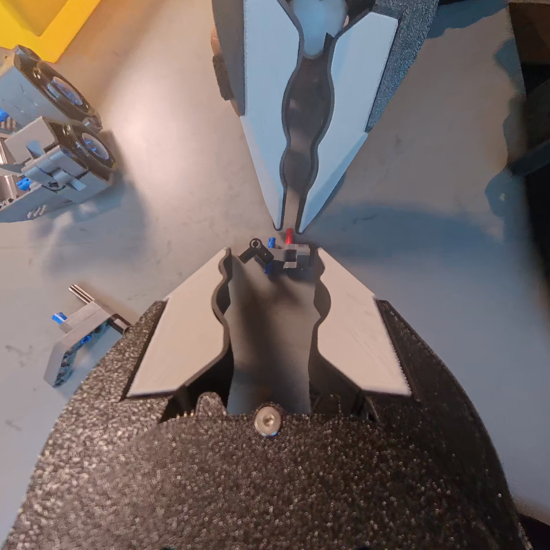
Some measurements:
What is the depth separation between point (61, 100) and point (493, 128), the farther of the two?
4.0 cm
How far from the camera would you say point (50, 306) is?
14.6 cm
Work out how far point (493, 128) is from point (61, 100).
30.0 cm
From the camera, how far is point (466, 545)?
3.7 cm
Point (543, 410) is how far from point (50, 306)?
30.6 cm
